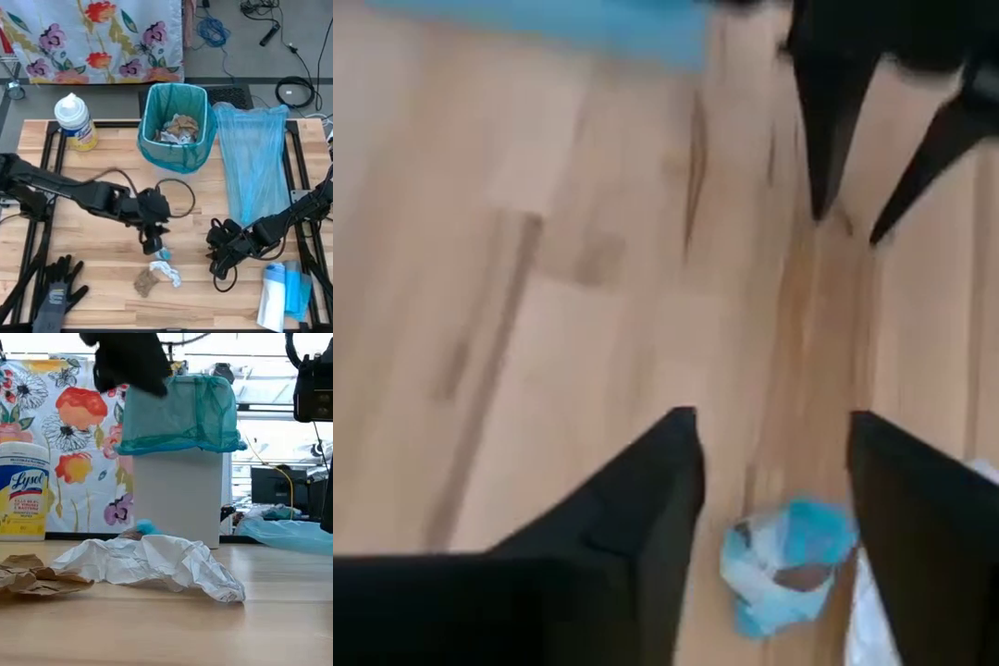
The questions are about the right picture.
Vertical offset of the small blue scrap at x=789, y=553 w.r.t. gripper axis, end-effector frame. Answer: Down: 4.1 inches
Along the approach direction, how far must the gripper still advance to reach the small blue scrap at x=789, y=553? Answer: 3.7 inches
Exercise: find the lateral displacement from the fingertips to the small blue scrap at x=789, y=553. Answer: Right: 0.6 inches
